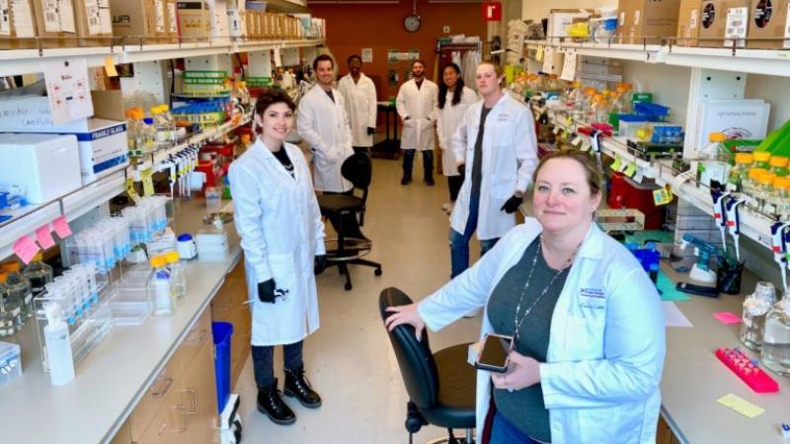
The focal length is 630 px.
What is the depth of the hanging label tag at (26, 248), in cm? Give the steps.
Edge pixels: (16, 255), (35, 238)
True size: about 7.1 cm
Size in the image = sqrt((35 - 16)^2 + (255 - 238)^2) = 25 px
Distance = focal length * true size / size in the image = 630 * 7.1 / 25 = 178.9 cm
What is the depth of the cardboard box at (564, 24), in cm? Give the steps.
Edge pixels: (546, 18), (590, 17)
True size: about 33.0 cm
Size in the image = sqrt((590 - 546)^2 + (18 - 17)^2) = 44 px
Distance = focal length * true size / size in the image = 630 * 33.0 / 44 = 472.5 cm
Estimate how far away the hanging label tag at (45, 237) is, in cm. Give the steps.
Edge pixels: (42, 226), (48, 248)
True size: about 6.8 cm
Size in the image = sqrt((48 - 42)^2 + (248 - 226)^2) = 23 px
Distance = focal length * true size / size in the image = 630 * 6.8 / 23 = 186.3 cm
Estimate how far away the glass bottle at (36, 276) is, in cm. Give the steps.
Edge pixels: (26, 264), (44, 290)
True size: about 11.3 cm
Size in the image = sqrt((44 - 26)^2 + (290 - 264)^2) = 32 px
Distance = focal length * true size / size in the image = 630 * 11.3 / 32 = 222.5 cm
